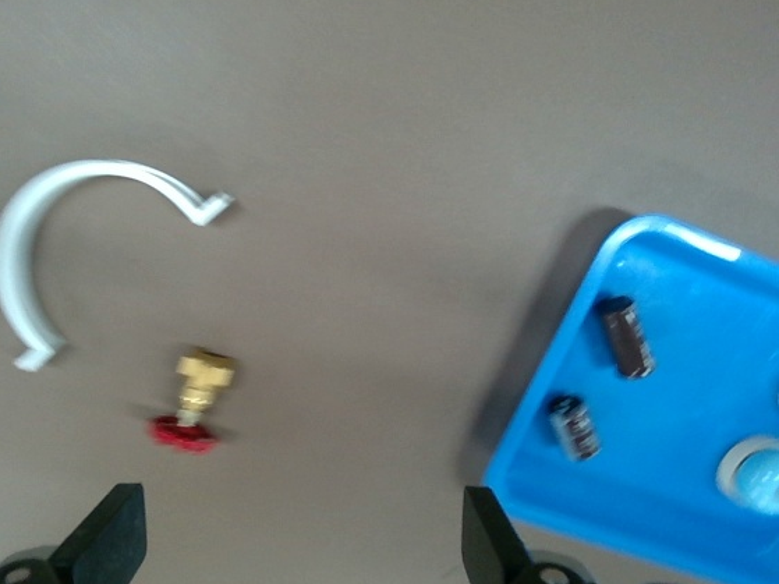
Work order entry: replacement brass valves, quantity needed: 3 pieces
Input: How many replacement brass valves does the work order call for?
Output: 3 pieces
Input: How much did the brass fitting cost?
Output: Can't tell from the photo
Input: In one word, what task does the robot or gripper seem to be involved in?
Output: Sorting
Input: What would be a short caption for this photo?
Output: Gripper above scattered small items
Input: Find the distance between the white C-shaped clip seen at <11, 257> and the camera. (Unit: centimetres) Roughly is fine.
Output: 38 cm
